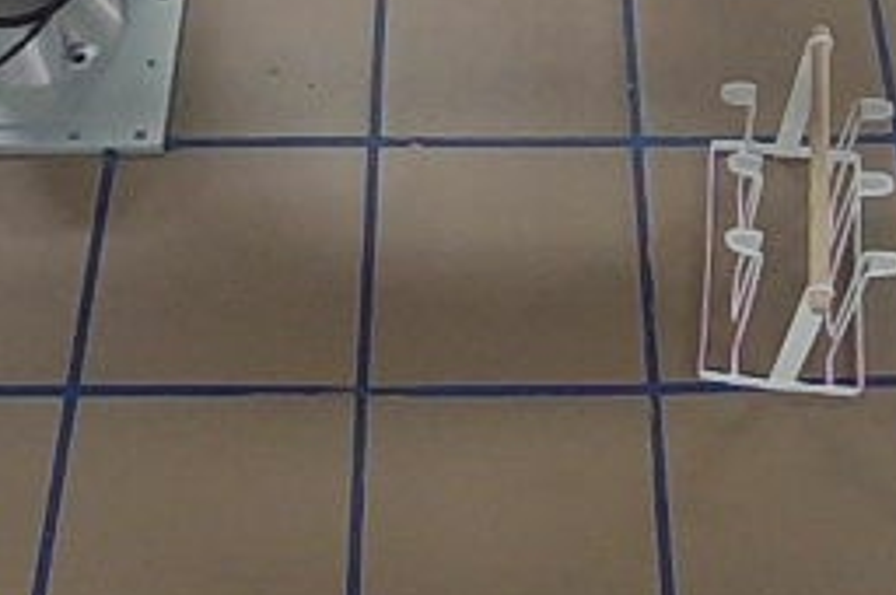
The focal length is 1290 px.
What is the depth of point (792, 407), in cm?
105.2
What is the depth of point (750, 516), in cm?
100.8
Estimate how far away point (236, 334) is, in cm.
109.0
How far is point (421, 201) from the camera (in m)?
1.150
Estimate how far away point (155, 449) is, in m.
1.039
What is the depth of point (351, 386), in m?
1.062
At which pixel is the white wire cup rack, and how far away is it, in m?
(778, 278), 1.105 m
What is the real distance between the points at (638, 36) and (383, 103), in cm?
25.4
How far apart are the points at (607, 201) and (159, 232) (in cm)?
39.7
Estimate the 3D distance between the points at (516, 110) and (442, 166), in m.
0.090
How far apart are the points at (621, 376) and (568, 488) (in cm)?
10.4
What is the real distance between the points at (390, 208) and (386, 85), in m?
0.133
